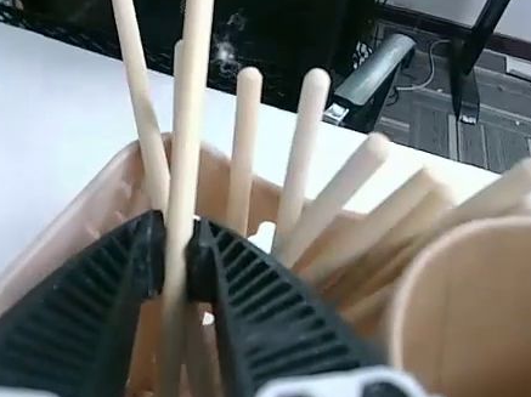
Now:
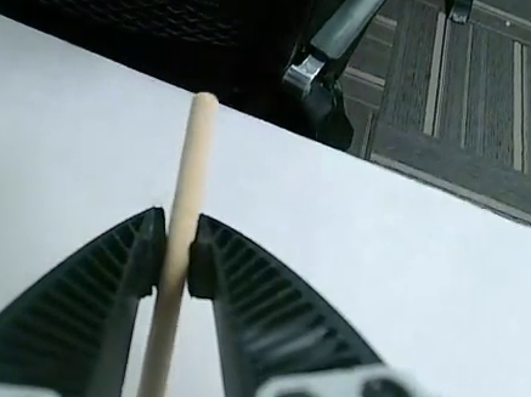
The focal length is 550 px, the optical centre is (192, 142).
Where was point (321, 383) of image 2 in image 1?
on the gripper
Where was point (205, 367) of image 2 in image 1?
hidden
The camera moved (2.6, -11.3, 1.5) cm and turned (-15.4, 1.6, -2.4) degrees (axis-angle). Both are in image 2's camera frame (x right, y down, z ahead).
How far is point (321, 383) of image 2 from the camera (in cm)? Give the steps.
Same point in image 1: it moves with the camera, so can't triangulate
Depth ≈ 7.9 cm
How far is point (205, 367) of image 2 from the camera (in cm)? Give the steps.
Same point in image 1: hidden, so can't triangulate
Depth ≈ 30.7 cm
